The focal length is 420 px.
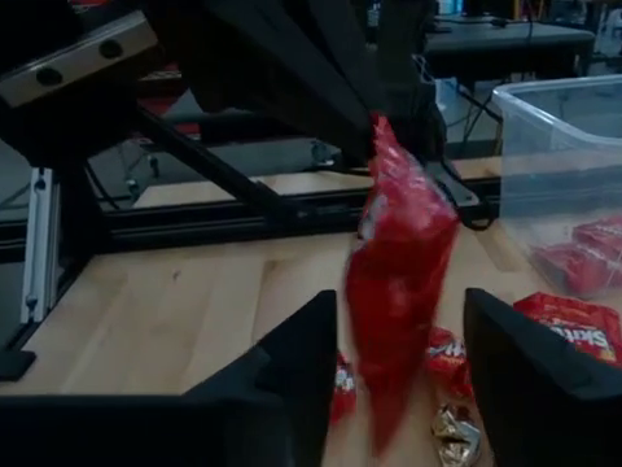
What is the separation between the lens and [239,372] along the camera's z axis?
0.07 metres

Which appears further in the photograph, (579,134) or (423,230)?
(579,134)

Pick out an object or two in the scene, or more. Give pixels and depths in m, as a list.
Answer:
- flat red packet (394, 280): 0.093 m

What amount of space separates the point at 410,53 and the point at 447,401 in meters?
0.31

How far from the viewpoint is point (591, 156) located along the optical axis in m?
0.28

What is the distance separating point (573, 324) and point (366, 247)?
0.29m

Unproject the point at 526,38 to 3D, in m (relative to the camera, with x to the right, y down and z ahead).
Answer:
(0.370, -0.335, 0.687)

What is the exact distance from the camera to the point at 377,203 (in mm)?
92

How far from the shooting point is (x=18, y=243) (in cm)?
50.6

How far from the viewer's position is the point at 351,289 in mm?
99

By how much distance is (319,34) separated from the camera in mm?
112

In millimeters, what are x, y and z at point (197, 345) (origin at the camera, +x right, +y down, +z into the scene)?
(-92, 92, 356)

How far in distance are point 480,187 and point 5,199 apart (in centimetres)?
284.3

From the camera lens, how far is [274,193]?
47.6cm

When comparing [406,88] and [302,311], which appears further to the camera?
[406,88]

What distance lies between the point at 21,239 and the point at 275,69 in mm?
520

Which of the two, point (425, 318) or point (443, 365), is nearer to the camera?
point (425, 318)

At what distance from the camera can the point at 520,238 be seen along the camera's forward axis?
1.400ft
